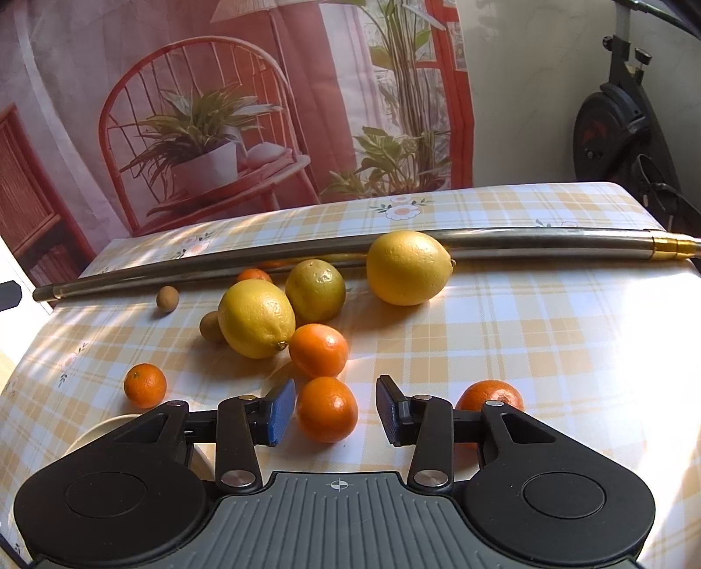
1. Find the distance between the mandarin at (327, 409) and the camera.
0.17 metres
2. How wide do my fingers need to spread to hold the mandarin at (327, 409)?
0.03 metres
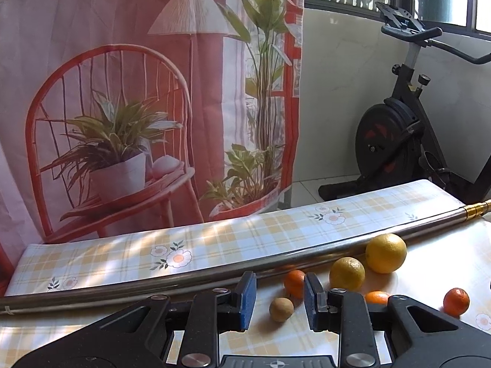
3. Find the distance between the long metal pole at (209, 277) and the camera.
0.33 metres
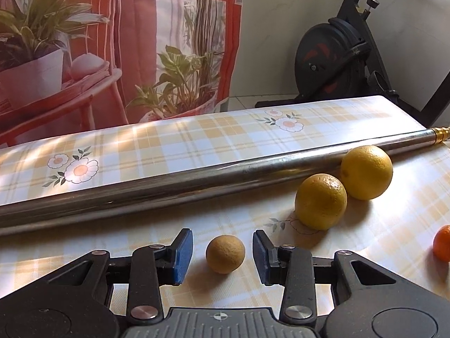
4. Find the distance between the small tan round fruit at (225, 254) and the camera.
0.17 metres
